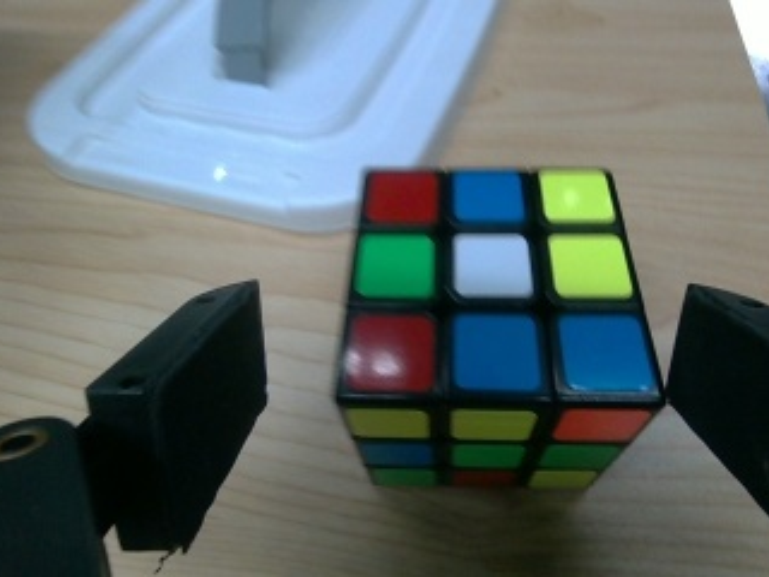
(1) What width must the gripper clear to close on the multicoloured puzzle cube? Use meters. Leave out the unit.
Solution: 0.055
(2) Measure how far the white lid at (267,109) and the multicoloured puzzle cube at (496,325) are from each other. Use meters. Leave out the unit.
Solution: 0.154
